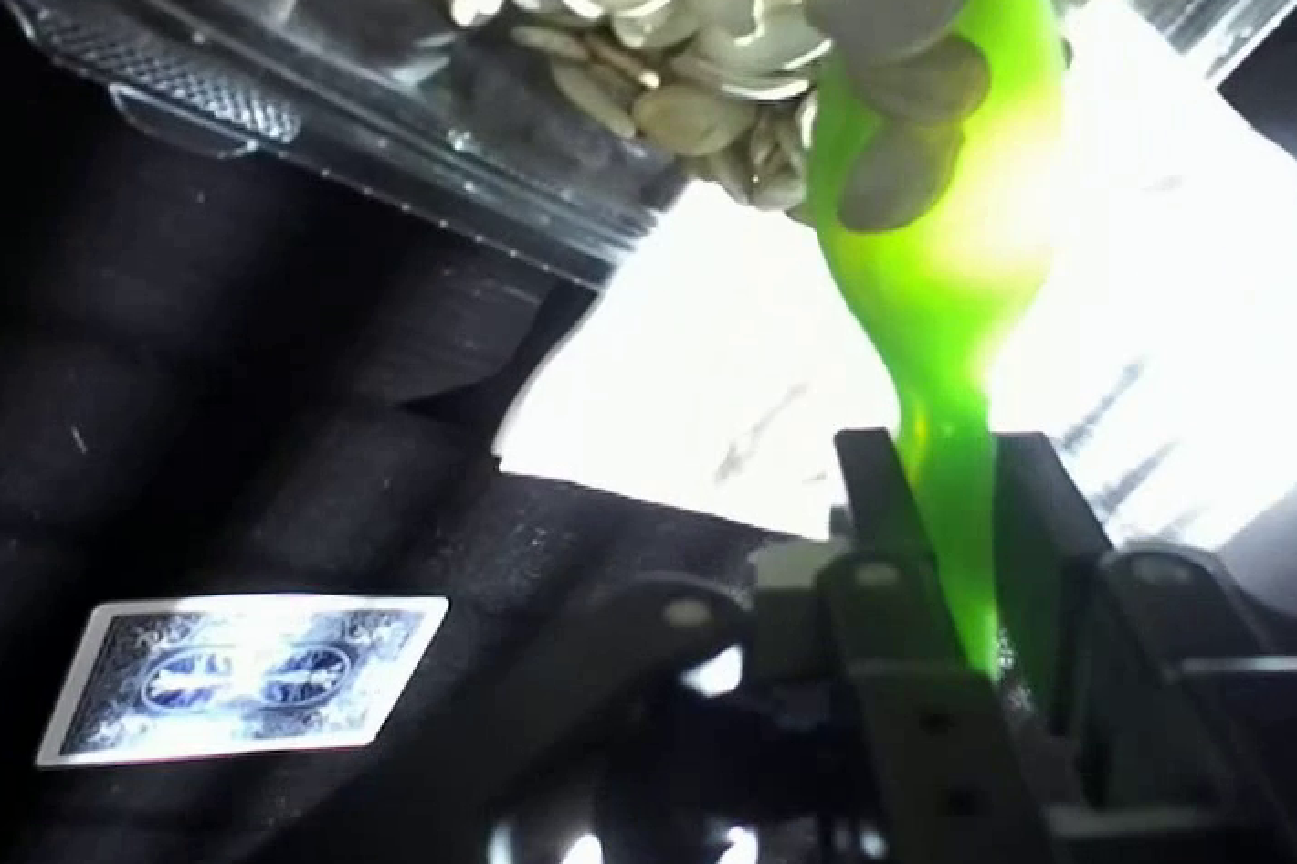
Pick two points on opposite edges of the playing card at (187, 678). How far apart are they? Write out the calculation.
Actual size: about 9.4 cm
Edge pixels: (63, 687), (419, 664)
Size in pixels = sqrt((419 - 63)^2 + (687 - 664)^2) = 357 px
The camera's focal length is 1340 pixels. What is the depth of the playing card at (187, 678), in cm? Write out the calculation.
Distance = focal length * actual size / size in pixels = 1340 * 9.4 / 357 = 35.3 cm
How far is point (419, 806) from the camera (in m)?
0.10
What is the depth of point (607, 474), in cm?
34.3
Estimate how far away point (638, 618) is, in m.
0.12
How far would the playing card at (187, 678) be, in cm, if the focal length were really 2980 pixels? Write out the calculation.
Distance = focal length * actual size / size in pixels = 2980 * 9.4 / 357 = 78.5 cm
